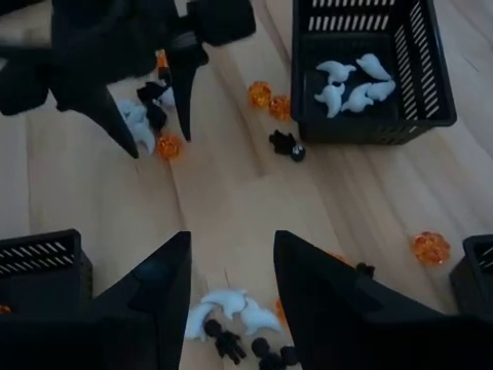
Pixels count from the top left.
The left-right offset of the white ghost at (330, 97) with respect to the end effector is 10.7 cm to the right.
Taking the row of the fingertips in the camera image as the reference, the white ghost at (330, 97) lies above it.
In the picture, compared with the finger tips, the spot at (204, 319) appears lower.
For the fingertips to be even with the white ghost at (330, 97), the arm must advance 21.7 cm.
